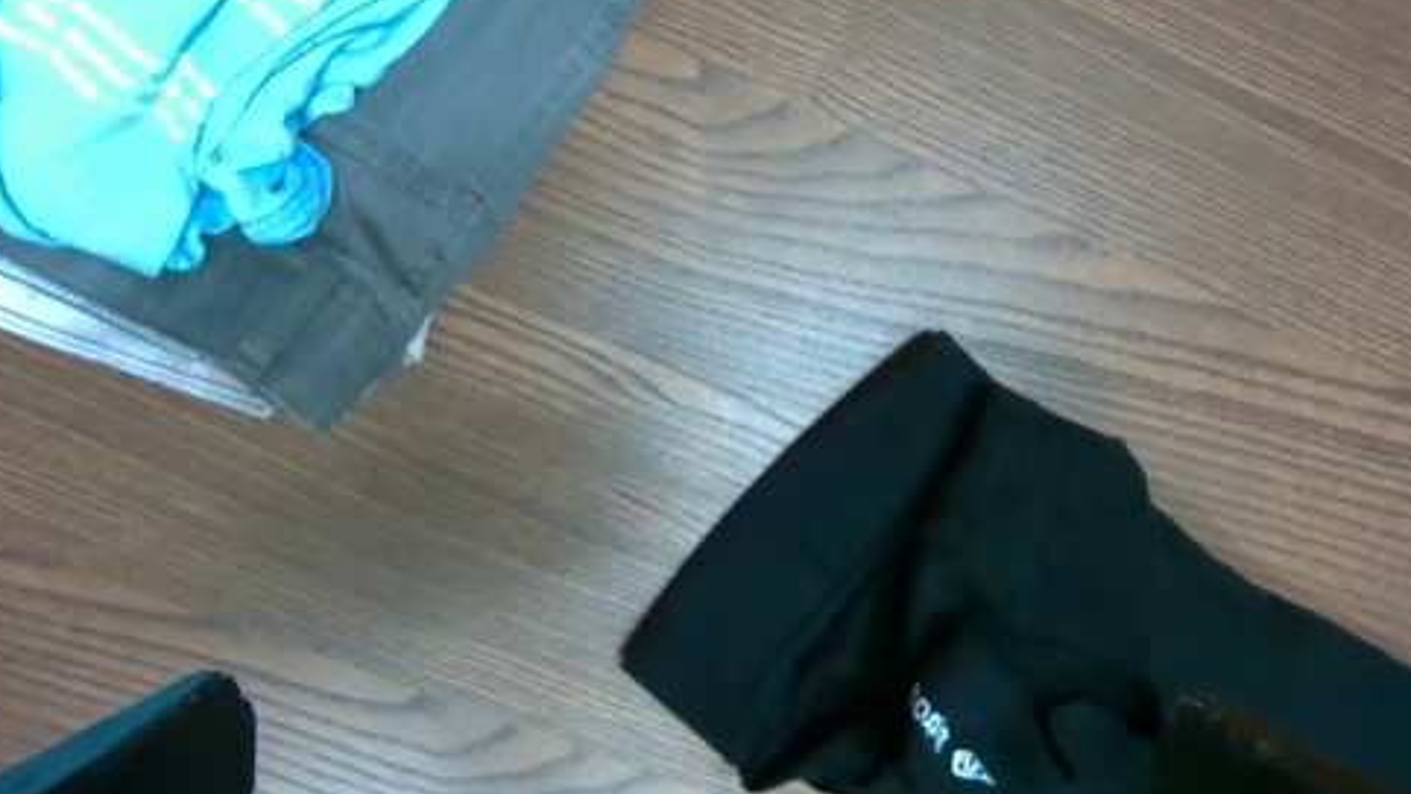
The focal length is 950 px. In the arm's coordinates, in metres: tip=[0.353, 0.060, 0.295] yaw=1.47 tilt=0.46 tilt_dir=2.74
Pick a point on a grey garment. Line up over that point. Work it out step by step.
Grey garment: pixel (300, 314)
Going straight down, the gripper lands at: (601, 458)
Gap right in the image ≈ -0.098 m
Gap up in the image ≈ 0.053 m
Image right, in the arm's axes = (cos(yaw), sin(yaw)) = (cos(1.47), sin(1.47)) = (0.101, 0.995)
Image up, in the arm's axes = (-sin(yaw), cos(yaw)) = (-0.995, 0.101)
Move = gap right × image right + gap up × image up = -0.098 × (0.101, 0.995) + 0.053 × (-0.995, 0.101) = (-0.063, -0.092) m
New position = tip + move = (0.353, 0.060) + (-0.063, -0.092) = (0.290, -0.032) m
Distance to move = √((-0.063)² + (-0.092)²) = 0.112 m
Lined up to begin with (within 0.02 m)? 0.112 ≥ 0.02, so no
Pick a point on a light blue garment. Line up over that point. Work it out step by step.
Light blue garment: pixel (83, 33)
Going straight down, the gripper lands at: (601, 458)
Gap right in the image ≈ -0.155 m
Gap up in the image ≈ 0.135 m
Image right, in the arm's axes = (cos(yaw), sin(yaw)) = (cos(1.47), sin(1.47)) = (0.101, 0.995)
Image up, in the arm's axes = (-sin(yaw), cos(yaw)) = (-0.995, 0.101)
Move = gap right × image right + gap up × image up = -0.155 × (0.101, 0.995) + 0.135 × (-0.995, 0.101) = (-0.150, -0.141) m
New position = tip + move = (0.353, 0.060) + (-0.150, -0.141) = (0.203, -0.081) m
Distance to move = √((-0.150)² + (-0.141)²) = 0.206 m
Lined up to begin with (within 0.02 m)? 0.206 ≥ 0.02, so no
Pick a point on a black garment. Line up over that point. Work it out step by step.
Black garment: pixel (949, 575)
Going straight down, the gripper lands at: (601, 458)
Gap right in the image ≈ 0.148 m
Gap up in the image ≈ -0.049 m
Image right, in the arm's axes = (cos(yaw), sin(yaw)) = (cos(1.47), sin(1.47)) = (0.101, 0.995)
Image up, in the arm's axes = (-sin(yaw), cos(yaw)) = (-0.995, 0.101)
Move = gap right × image right + gap up × image up = 0.148 × (0.101, 0.995) + (-0.049) × (-0.995, 0.101) = (0.064, 0.142) m
New position = tip + move = (0.353, 0.060) + (0.064, 0.142) = (0.417, 0.202) m
Distance to move = √(0.064² + 0.142²) = 0.156 m
Lined up to begin with (within 0.02 m)? 0.156 ≥ 0.02, so no
